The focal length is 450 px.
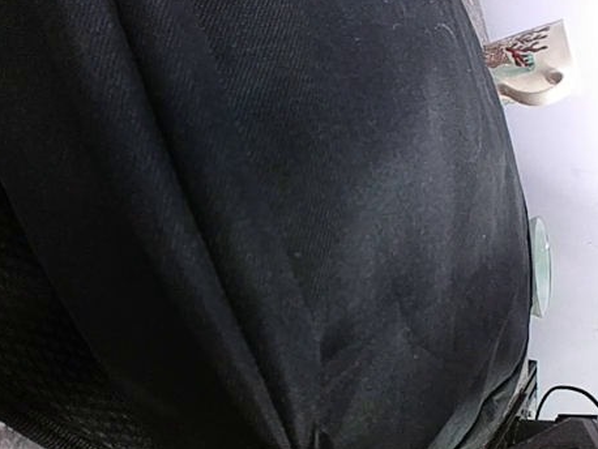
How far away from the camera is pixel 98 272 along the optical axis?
0.070m

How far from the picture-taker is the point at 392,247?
0.451 ft

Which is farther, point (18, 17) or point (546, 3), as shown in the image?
point (546, 3)

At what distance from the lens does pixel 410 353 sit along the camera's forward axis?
0.507ft

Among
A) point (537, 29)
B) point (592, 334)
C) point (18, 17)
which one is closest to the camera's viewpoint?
point (18, 17)

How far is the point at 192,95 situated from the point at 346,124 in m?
0.062

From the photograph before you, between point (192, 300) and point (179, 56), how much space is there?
36 millimetres

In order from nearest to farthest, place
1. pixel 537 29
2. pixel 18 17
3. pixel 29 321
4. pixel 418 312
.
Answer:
pixel 18 17 < pixel 29 321 < pixel 418 312 < pixel 537 29

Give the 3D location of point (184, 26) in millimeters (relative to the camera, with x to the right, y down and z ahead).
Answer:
(-17, -29, 60)

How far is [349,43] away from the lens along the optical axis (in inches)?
4.76

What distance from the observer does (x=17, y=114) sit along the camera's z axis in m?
0.061

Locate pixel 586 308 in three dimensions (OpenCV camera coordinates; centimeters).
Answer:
(49.6, 14.7, 65.4)

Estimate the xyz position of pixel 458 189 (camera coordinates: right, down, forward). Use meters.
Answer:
(0.068, -0.014, 0.181)

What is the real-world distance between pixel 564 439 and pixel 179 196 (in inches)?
5.53

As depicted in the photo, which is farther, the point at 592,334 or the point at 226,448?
the point at 592,334

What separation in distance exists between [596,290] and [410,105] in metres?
0.699

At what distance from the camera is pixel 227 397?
71 mm

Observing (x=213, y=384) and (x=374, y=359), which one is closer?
(x=213, y=384)

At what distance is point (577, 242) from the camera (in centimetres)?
66.2

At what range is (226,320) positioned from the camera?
0.220 ft

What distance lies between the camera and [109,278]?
6.9 centimetres

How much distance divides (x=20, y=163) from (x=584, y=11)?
85.3 cm

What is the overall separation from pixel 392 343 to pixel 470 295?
0.073m
